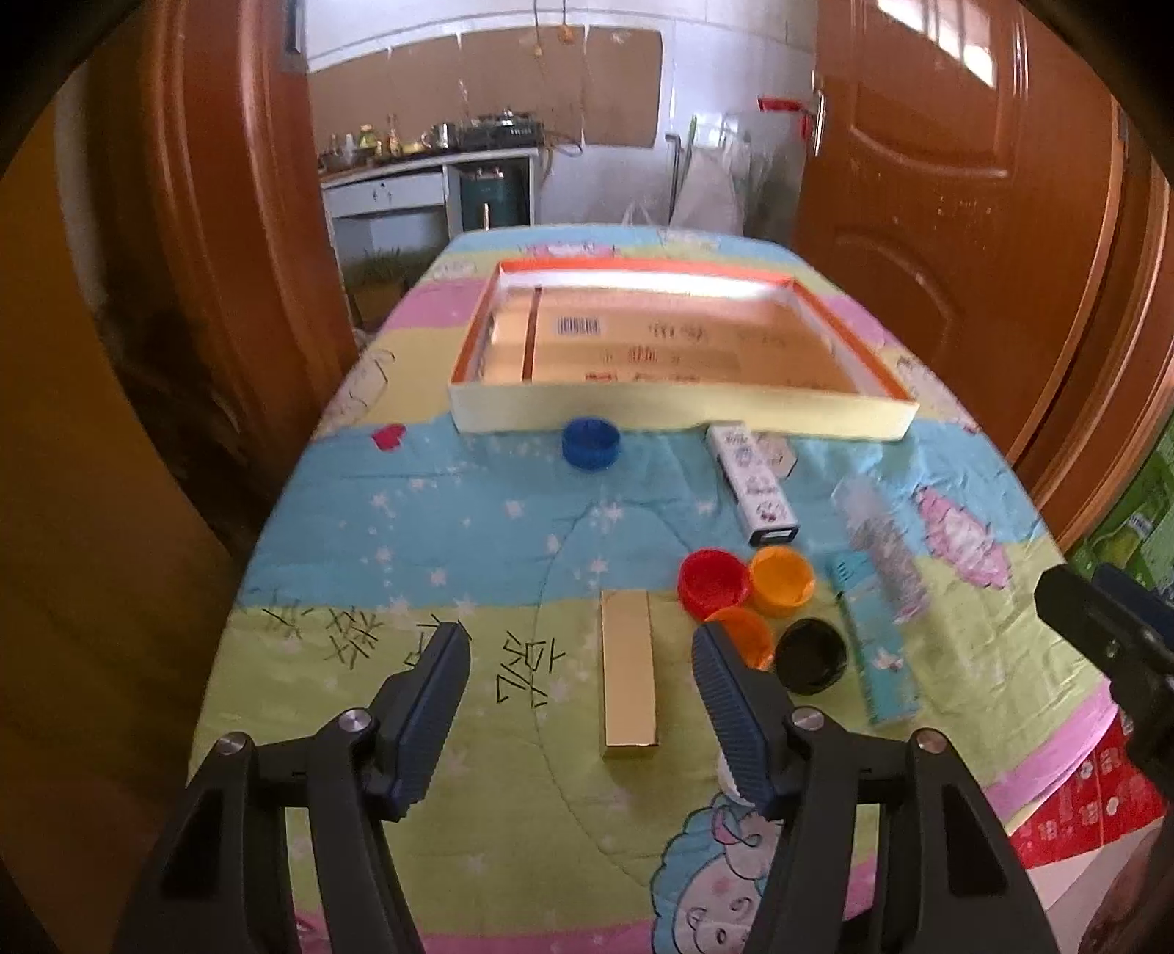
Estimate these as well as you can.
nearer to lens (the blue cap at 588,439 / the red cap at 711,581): red cap
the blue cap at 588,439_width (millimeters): 30
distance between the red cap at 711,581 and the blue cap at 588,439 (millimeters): 101
